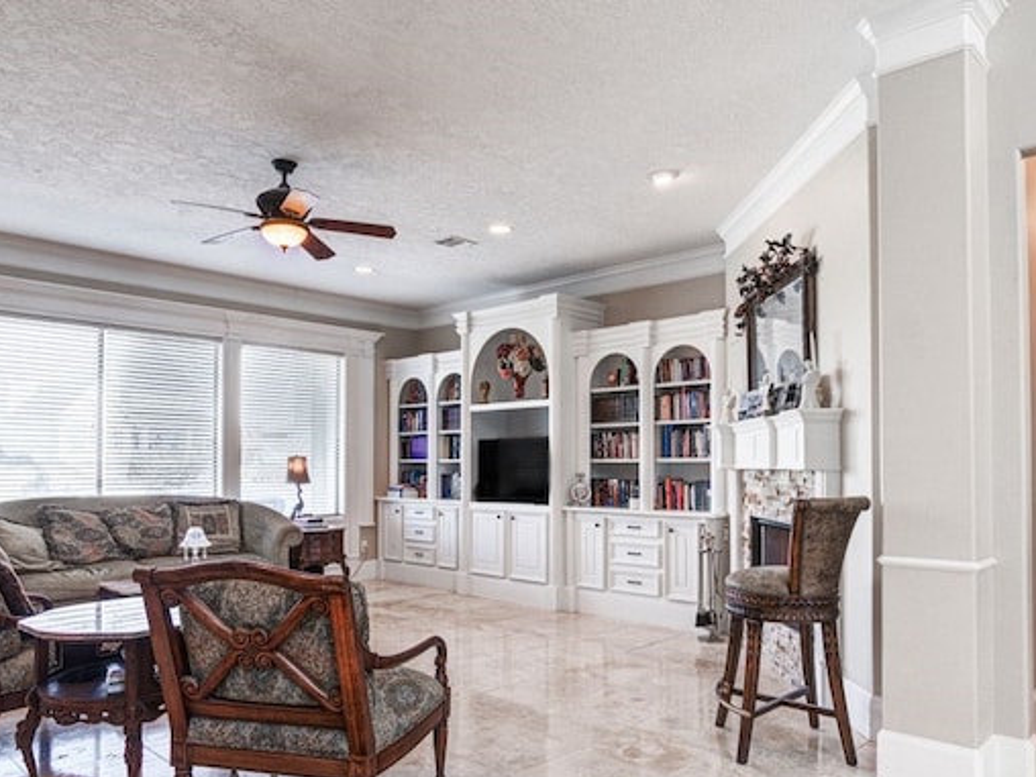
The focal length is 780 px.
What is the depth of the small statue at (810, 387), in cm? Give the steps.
Endpoints: (812, 359), (810, 409)
True span ≈ 23.7 cm
Span in the image = √((812 − 810)² + (409 − 359)²) = 50 px
Distance = focal length × true span / span in the image = 780 × 23.7 / 50 = 369.7 cm
